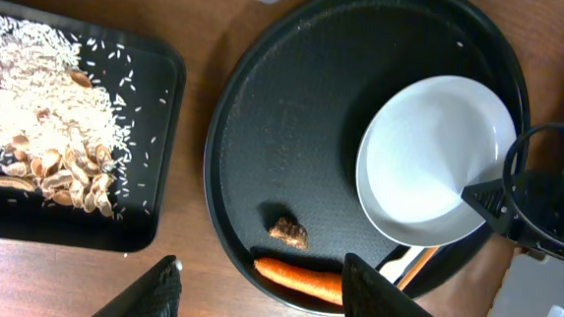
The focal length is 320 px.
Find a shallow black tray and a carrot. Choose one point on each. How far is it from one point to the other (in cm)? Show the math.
Shallow black tray: pixel (382, 34), depth: about 31.4 cm
Carrot: pixel (318, 285), depth: about 34.8 cm
Offset across the image: about 26.7 cm
Depth offset = 34.8 - 31.4 = 3.4 cm
Total distance = sqrt(offset across the image^2 + depth offset^2) = sqrt(26.7^2 + 3.4^2) = 26.9 cm
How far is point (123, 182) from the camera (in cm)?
30.6
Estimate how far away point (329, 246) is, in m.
0.366
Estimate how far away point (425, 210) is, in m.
0.373
